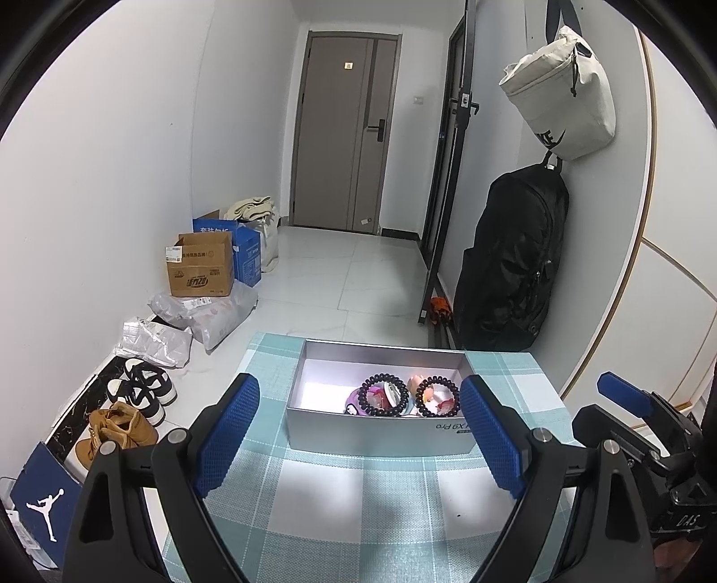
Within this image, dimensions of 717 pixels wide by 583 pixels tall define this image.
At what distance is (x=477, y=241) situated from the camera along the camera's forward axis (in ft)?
2.00

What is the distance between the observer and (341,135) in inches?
82.23

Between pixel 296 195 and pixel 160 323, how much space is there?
185.4 cm

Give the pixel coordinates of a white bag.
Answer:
(560, 94)

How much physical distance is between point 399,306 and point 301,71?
7.254ft

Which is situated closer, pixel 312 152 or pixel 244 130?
pixel 244 130

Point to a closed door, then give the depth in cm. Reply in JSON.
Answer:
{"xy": [344, 129], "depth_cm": 205.8}

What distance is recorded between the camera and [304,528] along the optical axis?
16.2cm

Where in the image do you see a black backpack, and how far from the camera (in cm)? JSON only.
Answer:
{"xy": [511, 259], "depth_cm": 47.7}

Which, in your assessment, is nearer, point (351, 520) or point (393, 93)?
point (351, 520)

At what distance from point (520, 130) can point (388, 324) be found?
3.134 feet

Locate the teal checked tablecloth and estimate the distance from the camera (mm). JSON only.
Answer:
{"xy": [359, 515], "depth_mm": 179}

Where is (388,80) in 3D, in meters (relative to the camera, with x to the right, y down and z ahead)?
(0.263, -1.949, 1.786)

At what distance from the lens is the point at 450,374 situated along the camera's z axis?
30.5 cm

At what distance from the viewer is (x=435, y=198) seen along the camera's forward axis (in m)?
2.04

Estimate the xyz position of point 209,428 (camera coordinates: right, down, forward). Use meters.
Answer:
(-0.046, 0.038, 0.071)

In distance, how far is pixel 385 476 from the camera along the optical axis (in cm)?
21.6

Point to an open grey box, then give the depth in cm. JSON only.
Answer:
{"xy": [381, 432], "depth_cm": 21.4}

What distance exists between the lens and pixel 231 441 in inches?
3.07

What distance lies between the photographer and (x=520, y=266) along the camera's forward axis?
46.7 cm

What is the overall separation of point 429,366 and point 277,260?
5.050 feet
